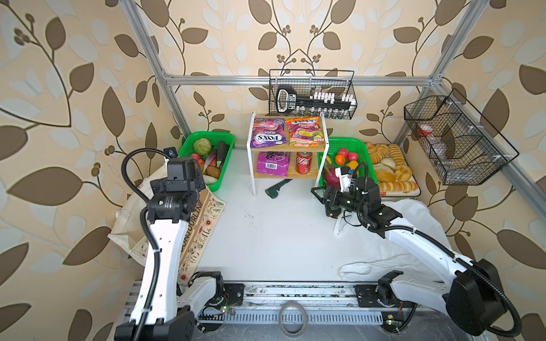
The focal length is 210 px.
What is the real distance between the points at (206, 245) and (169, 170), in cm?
50.1
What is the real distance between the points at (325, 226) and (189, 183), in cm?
62.6
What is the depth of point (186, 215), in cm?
46.3
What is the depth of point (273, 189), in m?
1.03
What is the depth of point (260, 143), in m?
0.76
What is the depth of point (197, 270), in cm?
82.4
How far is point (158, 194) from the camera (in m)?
0.46
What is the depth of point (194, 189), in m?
0.52
